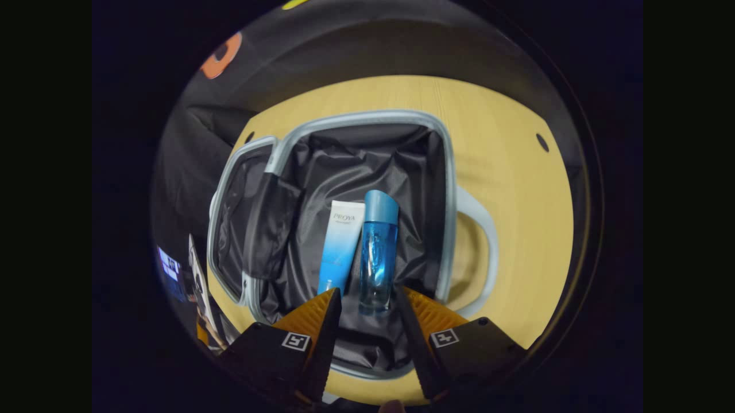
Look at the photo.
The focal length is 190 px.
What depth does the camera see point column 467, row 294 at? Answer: 23.2 cm
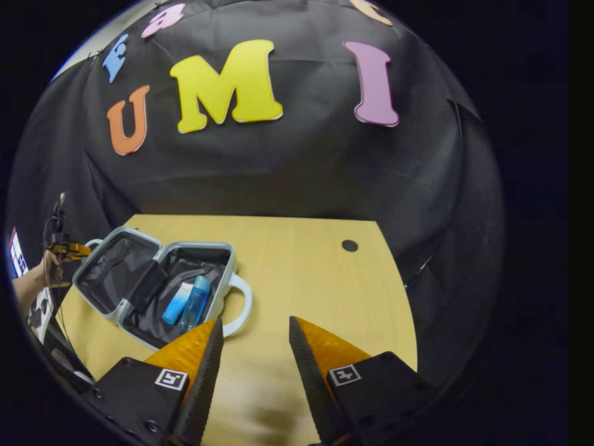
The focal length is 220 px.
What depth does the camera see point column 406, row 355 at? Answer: 33.1 cm
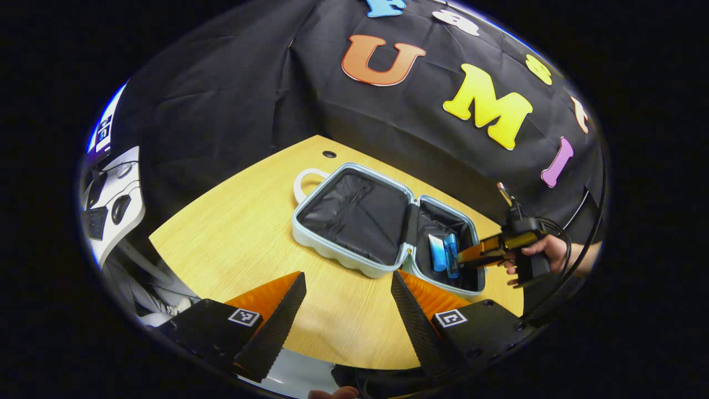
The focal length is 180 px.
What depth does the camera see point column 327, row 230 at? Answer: 30.1 cm
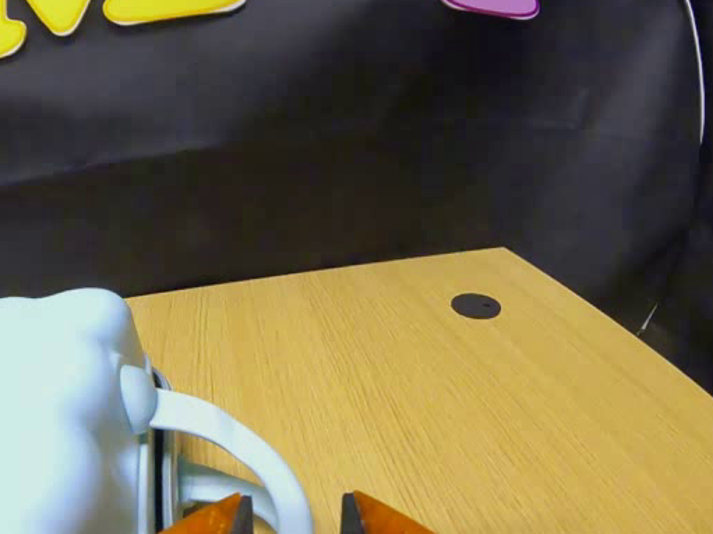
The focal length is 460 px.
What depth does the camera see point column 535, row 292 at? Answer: 49.4 cm
